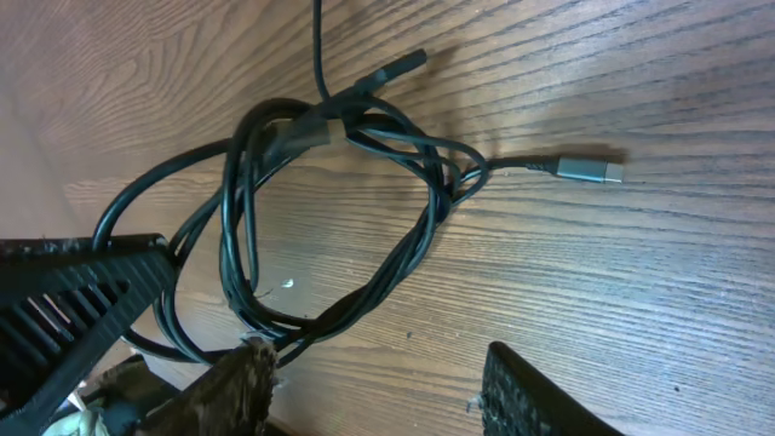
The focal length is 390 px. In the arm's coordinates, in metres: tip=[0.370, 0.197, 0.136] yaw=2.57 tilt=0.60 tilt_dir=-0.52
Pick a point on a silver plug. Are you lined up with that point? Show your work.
Silver plug: at (591, 170)
Going straight down, the gripper lands at: (543, 182)
Error right in the image ~ 0.021 m
Error up in the image ~ 0.011 m
Image right, in the arm's axes = (cos(yaw), sin(yaw)) = (cos(2.57), sin(2.57)) = (-0.841, 0.541)
Image up, in the arm's axes = (-sin(yaw), cos(yaw)) = (-0.541, -0.841)
Move = error right * image right + error up * image up = 0.021 * (-0.841, 0.541) + 0.011 * (-0.541, -0.841) = (-0.024, 0.002) m
New position = tip + move = (0.370, 0.197) + (-0.024, 0.002) = (0.346, 0.199) m
Length of the move = sqrt((-0.024)**2 + 0.002**2) = 0.024 m
Lined up (within 0.02 m)? 0.024 >= 0.02, so no
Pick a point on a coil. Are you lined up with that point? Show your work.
Coil: at (417, 247)
Going straight down, the gripper lands at: (543, 182)
Error right in the image ~ -0.058 m
Error up in the image ~ -0.048 m
Image right, in the arm's axes = (cos(yaw), sin(yaw)) = (cos(2.57), sin(2.57)) = (-0.841, 0.541)
Image up, in the arm's axes = (-sin(yaw), cos(yaw)) = (-0.541, -0.841)
Move = error right * image right + error up * image up = -0.058 * (-0.841, 0.541) + (-0.048) * (-0.541, -0.841) = (0.075, 0.009) m
New position = tip + move = (0.370, 0.197) + (0.075, 0.009) = (0.445, 0.206) m
Length of the move = sqrt(0.075**2 + 0.009**2) = 0.076 m
Lined up (within 0.02 m)? 0.076 >= 0.02, so no
